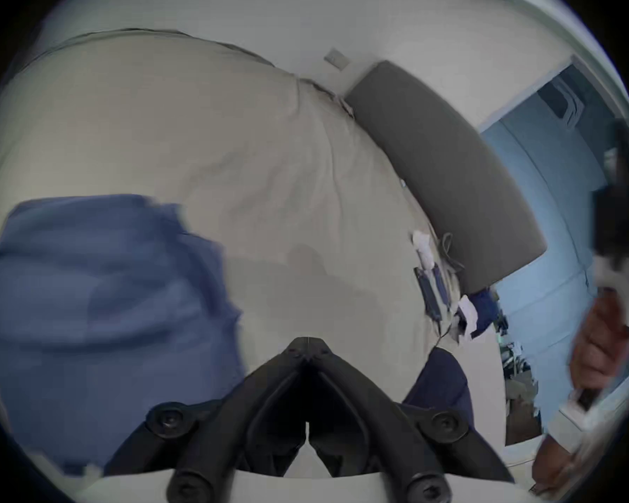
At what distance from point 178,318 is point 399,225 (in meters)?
0.559

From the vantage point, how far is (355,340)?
23.2 centimetres

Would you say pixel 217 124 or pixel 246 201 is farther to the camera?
pixel 217 124

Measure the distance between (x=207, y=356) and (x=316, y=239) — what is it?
0.652ft

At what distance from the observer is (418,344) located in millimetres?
315

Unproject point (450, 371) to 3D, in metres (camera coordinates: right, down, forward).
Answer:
(0.249, 0.219, 0.267)

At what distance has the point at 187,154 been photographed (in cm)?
19.7

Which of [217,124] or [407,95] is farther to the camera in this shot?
[407,95]

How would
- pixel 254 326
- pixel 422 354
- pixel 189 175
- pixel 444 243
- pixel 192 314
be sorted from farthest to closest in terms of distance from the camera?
pixel 444 243, pixel 422 354, pixel 189 175, pixel 254 326, pixel 192 314

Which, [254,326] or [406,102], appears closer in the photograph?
[254,326]

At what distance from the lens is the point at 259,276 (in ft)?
0.635

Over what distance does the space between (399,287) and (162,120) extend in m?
0.499

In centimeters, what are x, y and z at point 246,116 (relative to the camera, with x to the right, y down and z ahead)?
(-13.5, -26.9, 32.2)

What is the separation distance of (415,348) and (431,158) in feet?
3.011

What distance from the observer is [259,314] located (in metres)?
0.174

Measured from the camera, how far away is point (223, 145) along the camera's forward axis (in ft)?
0.802

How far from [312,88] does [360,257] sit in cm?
114.2

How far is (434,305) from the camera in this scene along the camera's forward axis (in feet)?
1.399

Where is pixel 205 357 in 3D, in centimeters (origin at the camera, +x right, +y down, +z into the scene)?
(-8.3, 8.1, 12.4)

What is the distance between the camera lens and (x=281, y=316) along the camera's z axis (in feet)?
0.616

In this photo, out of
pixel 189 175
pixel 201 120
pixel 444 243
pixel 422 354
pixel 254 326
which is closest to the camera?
pixel 254 326

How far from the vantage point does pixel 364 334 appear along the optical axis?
9.73 inches
